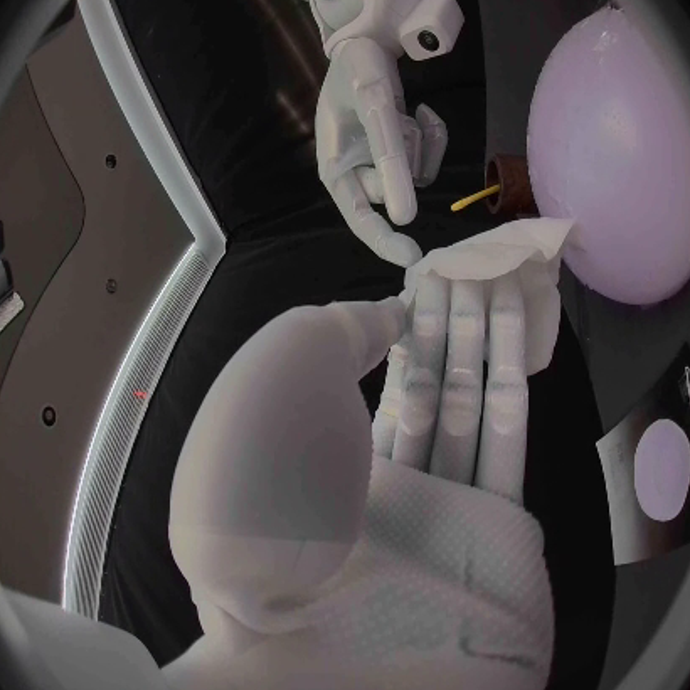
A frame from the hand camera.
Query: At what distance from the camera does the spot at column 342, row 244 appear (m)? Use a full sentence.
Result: From where the picture was taken, the spot at column 342, row 244 is about 1.037 meters away.
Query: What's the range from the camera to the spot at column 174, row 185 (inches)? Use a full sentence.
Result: From where the picture was taken, the spot at column 174, row 185 is about 41.6 inches away.
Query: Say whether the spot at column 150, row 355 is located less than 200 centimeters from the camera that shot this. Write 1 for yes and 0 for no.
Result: 1
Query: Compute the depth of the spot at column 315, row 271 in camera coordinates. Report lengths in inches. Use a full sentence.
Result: Looking through the camera, the spot at column 315, row 271 is about 39.7 inches away.
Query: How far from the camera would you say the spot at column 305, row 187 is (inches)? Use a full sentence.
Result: The spot at column 305, row 187 appears at a camera distance of 44.0 inches.
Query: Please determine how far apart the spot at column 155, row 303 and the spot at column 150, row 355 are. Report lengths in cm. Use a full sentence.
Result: The Euclidean distance from the spot at column 155, row 303 to the spot at column 150, row 355 measures 24.5 centimeters.
